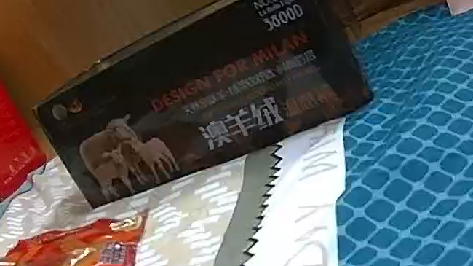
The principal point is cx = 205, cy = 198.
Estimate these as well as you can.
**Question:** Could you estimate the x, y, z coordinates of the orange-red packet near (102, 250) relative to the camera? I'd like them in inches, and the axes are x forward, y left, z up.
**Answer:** (10.5, 1.7, -1.8)

